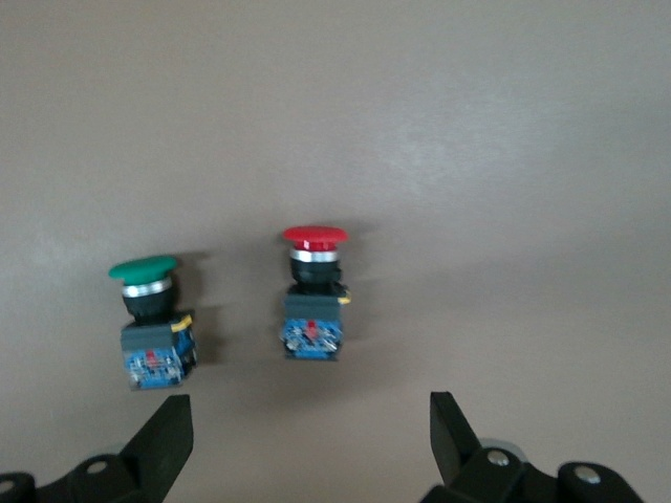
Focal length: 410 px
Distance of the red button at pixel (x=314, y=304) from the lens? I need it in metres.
Approximately 0.242 metres
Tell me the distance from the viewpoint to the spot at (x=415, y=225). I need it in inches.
Approximately 10.3 inches
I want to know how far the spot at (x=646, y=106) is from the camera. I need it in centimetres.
Approximately 24.7 centimetres
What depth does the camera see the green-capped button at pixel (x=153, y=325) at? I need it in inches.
Approximately 9.8 inches
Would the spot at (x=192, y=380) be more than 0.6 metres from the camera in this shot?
No
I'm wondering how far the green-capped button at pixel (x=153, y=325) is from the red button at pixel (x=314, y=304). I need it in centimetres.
Approximately 10.1 centimetres
